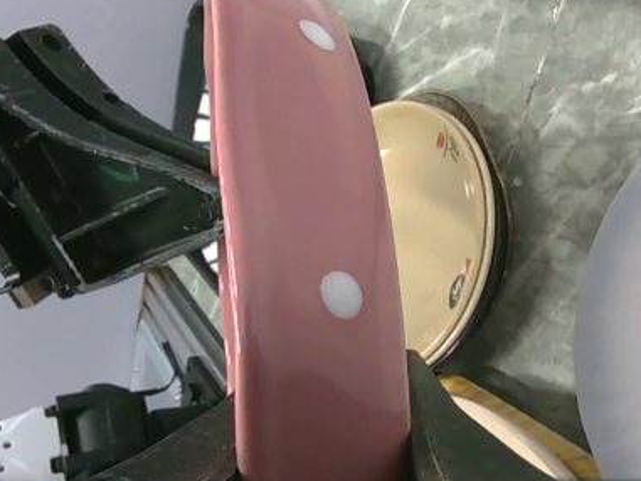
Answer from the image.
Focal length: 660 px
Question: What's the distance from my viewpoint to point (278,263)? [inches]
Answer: 3.3 inches

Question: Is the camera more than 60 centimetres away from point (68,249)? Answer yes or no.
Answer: no

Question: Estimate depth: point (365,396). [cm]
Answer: 8.6 centimetres

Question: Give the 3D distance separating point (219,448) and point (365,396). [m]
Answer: 0.021 metres

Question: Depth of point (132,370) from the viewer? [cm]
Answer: 89.6 centimetres

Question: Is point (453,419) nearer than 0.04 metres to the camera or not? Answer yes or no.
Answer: no

